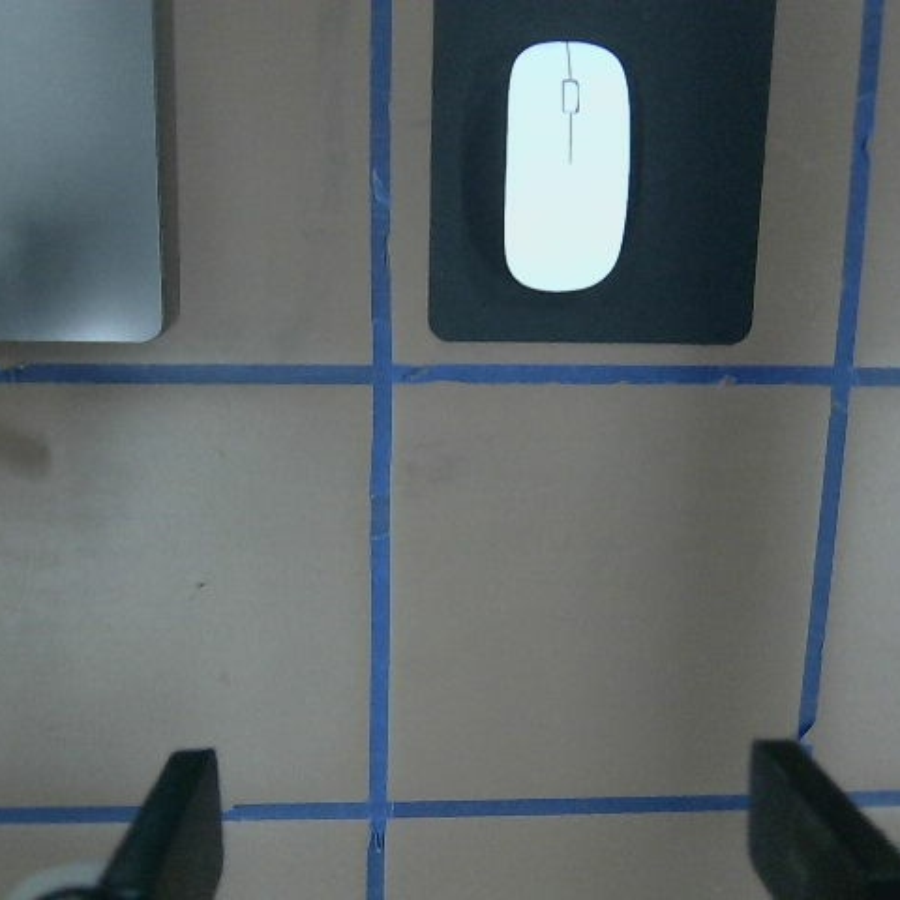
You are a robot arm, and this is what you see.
1. by how far is the mouse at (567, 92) above or below the gripper axis in the wrist cam image
Use centimeters. Roughly is fine.
Just 19 cm up.
2. Need the left-right offset of the mouse wrt the fingertips. Use centimeters. Roughly is fine.
Roughly 6 cm to the right for the mouse.
3. Along the approach axis, how far is the mouse ahead of the jaws? Use centimeters. Roughly is fine.
It's 26 cm.
